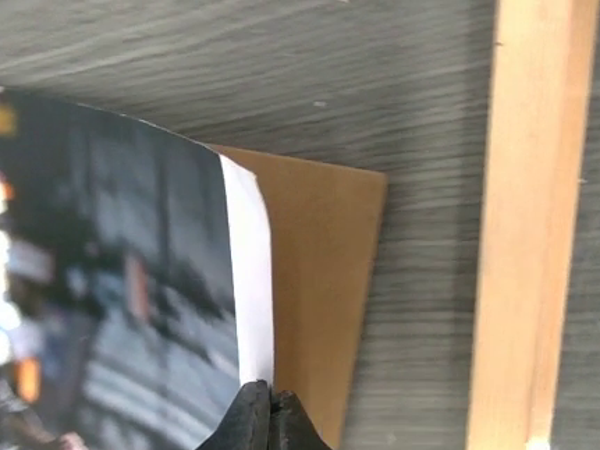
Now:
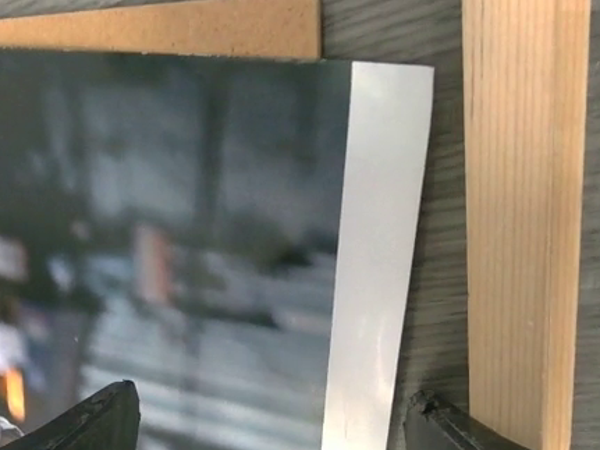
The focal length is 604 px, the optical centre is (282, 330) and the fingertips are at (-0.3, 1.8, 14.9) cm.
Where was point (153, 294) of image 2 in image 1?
[138, 311]
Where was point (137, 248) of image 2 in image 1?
[126, 272]
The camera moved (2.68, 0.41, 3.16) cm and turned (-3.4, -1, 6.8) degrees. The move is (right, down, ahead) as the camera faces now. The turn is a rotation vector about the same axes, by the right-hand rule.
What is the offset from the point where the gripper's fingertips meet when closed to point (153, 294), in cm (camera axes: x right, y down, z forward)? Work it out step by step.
In image 1: (138, 311)
Lens distortion: small
Without the rotation = (138, 311) rotated by (3.4, 1, -6.8) degrees = (145, 292)
Parallax in x = 145 - 153 = -8 px, too small to triangulate
Estimated depth: about 16.7 cm
Right of the camera = (x - centre x) * depth / focal length = (153 - 282) * 16.7 / 604 = -3.6 cm
Down from the camera = (y - centre y) * depth / focal length = (294 - 330) * 16.7 / 604 = -1.0 cm
Offset = (right, down, depth) - fingertips = (-3.6, -1.0, 16.7) - (-0.3, 1.8, 14.9) = (-3.3, -2.8, 1.8) cm
Between the fingers? no
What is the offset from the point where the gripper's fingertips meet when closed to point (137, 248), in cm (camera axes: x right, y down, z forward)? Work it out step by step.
In image 1: (126, 272)
Lens distortion: small
Without the rotation = (126, 272) rotated by (3.4, 1, -6.8) degrees = (128, 254)
Parallax in x = 128 - 137 = -9 px, too small to triangulate
Estimated depth: about 16.4 cm
Right of the camera = (x - centre x) * depth / focal length = (137 - 282) * 16.4 / 604 = -3.9 cm
Down from the camera = (y - centre y) * depth / focal length = (248 - 330) * 16.4 / 604 = -2.2 cm
Offset = (right, down, depth) - fingertips = (-3.9, -2.2, 16.4) - (-0.3, 1.8, 14.9) = (-3.6, -4.0, 1.5) cm
Between the fingers? no
